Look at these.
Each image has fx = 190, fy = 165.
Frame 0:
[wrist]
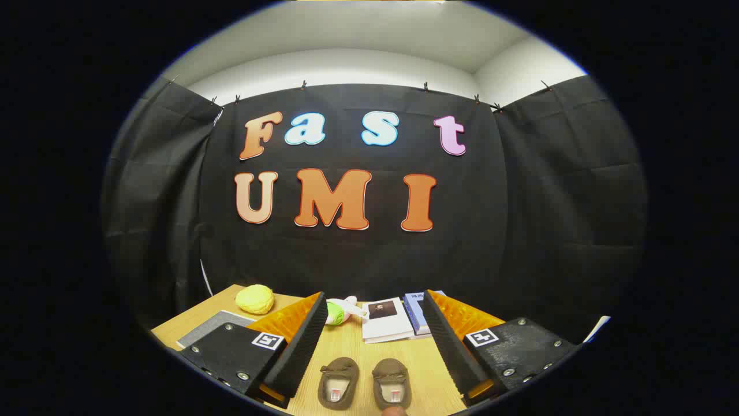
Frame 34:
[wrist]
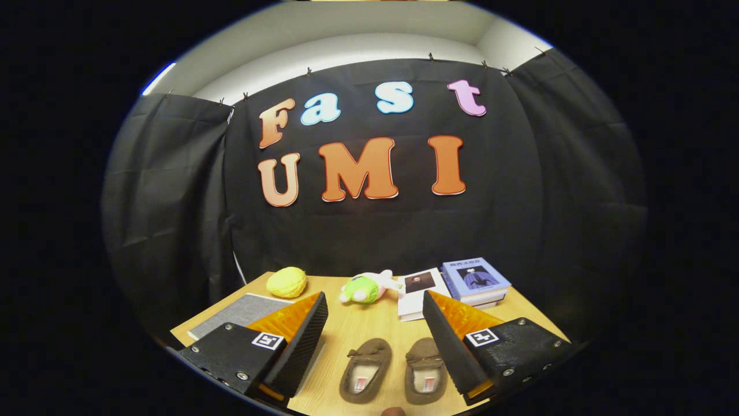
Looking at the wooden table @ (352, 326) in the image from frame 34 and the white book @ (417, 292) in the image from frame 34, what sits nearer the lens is the wooden table.
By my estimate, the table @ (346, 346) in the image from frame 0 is forty-six centimetres from the camera.
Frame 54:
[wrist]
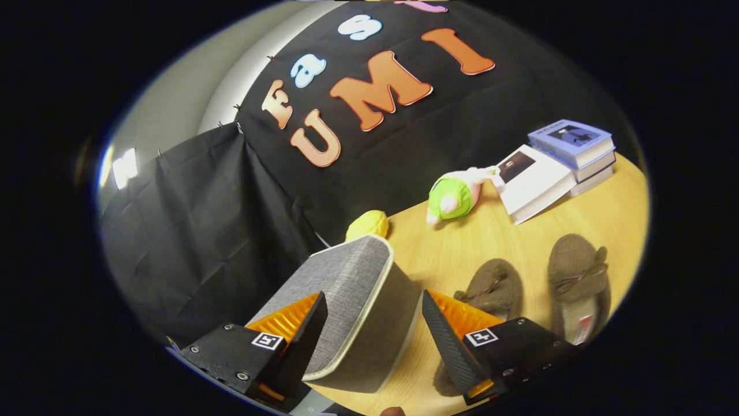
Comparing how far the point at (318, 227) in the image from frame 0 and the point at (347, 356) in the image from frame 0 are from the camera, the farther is the point at (318, 227) in the image from frame 0.
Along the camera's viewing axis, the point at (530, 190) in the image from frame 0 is seventy-seven centimetres out.
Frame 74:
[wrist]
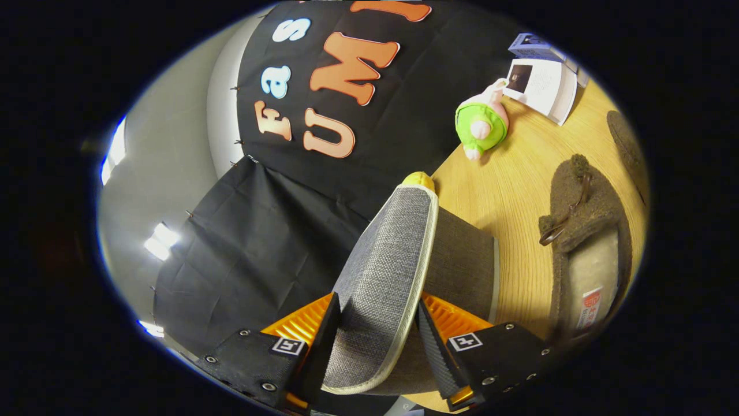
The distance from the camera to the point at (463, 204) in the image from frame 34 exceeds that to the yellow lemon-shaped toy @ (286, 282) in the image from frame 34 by eighteen centimetres.
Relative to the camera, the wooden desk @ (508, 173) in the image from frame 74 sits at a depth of twenty-nine centimetres.
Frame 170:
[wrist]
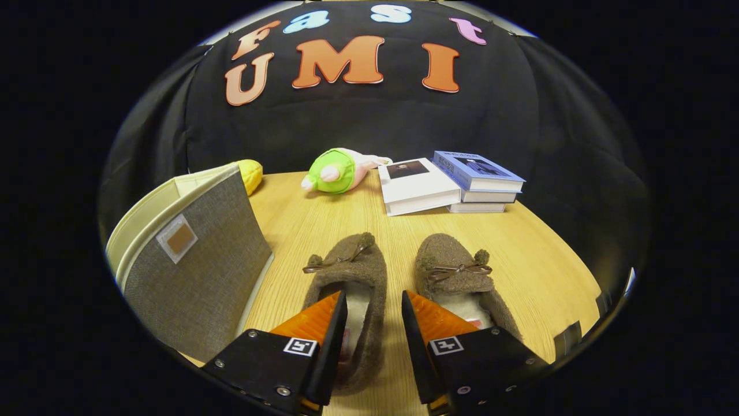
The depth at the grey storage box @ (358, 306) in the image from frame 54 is twenty centimetres.
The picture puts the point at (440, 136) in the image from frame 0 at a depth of ninety centimetres.
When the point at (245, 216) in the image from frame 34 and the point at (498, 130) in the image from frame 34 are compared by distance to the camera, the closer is the point at (498, 130) in the image from frame 34.
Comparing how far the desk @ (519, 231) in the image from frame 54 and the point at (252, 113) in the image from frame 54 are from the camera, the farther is the point at (252, 113) in the image from frame 54.
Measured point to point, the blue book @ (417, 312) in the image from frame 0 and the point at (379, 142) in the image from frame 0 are eighty-seven centimetres apart.
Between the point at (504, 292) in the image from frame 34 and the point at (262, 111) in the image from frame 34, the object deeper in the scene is the point at (262, 111) in the image from frame 34.
